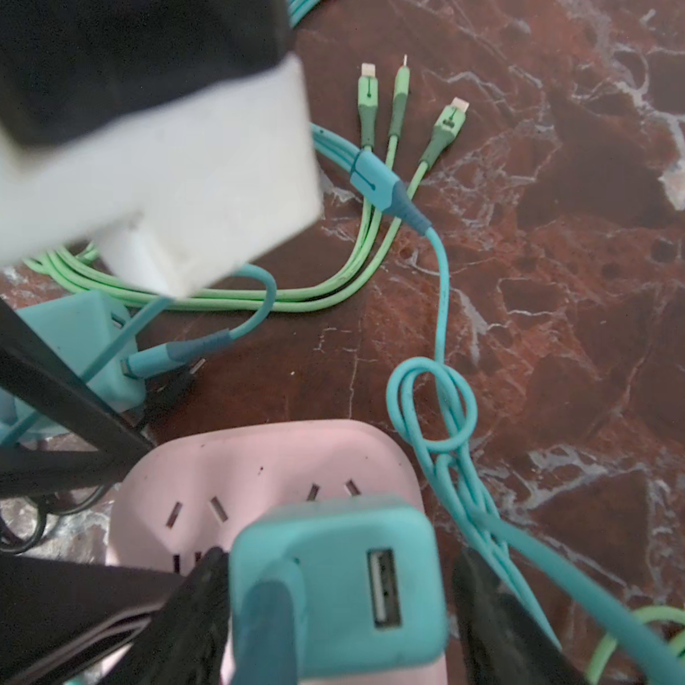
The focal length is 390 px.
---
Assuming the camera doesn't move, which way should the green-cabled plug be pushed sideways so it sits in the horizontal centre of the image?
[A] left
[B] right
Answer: [A]
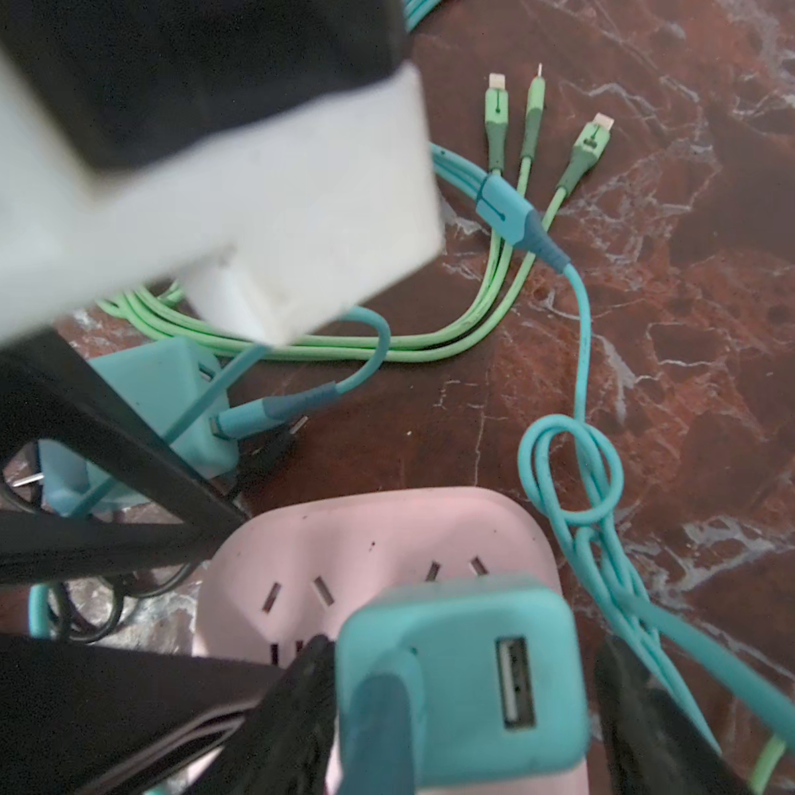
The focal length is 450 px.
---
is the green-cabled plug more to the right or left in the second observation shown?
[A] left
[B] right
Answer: [B]
